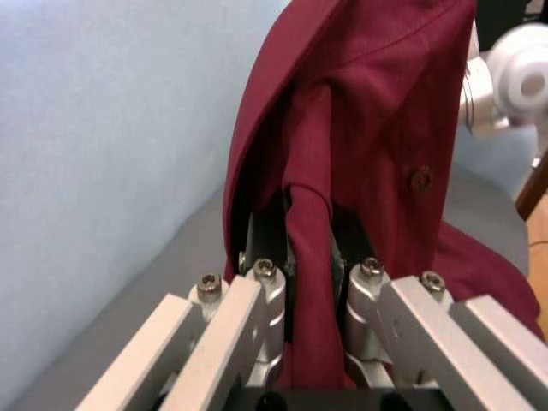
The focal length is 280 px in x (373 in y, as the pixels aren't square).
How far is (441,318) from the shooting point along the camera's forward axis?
70 millimetres

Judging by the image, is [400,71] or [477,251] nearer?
[400,71]

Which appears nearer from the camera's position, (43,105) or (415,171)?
(415,171)

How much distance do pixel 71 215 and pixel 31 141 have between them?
0.313 feet

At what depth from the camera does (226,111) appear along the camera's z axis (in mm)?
625

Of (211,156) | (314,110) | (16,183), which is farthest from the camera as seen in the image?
(211,156)

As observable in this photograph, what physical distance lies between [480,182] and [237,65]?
572 mm

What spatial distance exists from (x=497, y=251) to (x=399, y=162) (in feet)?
1.635

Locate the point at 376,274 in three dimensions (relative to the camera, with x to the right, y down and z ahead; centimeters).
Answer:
(3.5, 1.7, 9.2)

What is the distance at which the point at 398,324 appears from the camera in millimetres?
79

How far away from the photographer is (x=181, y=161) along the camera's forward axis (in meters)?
0.555

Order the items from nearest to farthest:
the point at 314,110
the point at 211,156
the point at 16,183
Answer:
the point at 314,110 → the point at 16,183 → the point at 211,156

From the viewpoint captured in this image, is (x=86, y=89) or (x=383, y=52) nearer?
(x=383, y=52)

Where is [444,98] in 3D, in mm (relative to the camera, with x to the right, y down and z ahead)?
(86, -40, 136)

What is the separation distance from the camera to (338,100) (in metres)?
0.126

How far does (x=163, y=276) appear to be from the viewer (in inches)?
21.07

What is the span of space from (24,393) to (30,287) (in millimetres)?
138

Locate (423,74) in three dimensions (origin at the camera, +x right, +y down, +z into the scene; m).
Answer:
(0.071, -0.046, 0.130)

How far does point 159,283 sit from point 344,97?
1.613ft

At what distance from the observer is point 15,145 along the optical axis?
33.7 centimetres

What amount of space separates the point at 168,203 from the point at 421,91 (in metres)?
0.507

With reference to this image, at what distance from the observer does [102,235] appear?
1.510 ft

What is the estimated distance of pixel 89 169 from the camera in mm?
416
